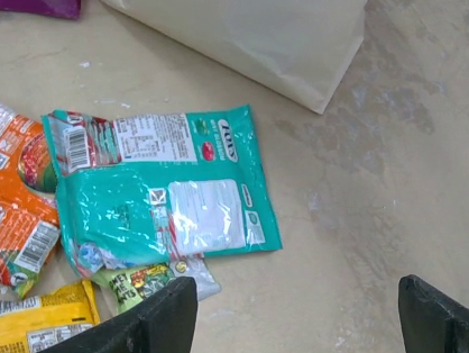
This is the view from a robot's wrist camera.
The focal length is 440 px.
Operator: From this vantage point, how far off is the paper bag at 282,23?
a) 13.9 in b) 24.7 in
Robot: a)
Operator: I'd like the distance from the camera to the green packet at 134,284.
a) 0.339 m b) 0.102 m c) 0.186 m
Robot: a)
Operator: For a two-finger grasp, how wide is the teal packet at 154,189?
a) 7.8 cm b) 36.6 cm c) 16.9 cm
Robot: c)
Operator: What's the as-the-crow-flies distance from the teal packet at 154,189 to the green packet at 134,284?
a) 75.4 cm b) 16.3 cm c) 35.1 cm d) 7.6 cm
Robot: d)
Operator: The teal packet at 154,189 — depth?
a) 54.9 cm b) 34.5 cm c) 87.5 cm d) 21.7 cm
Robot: b)
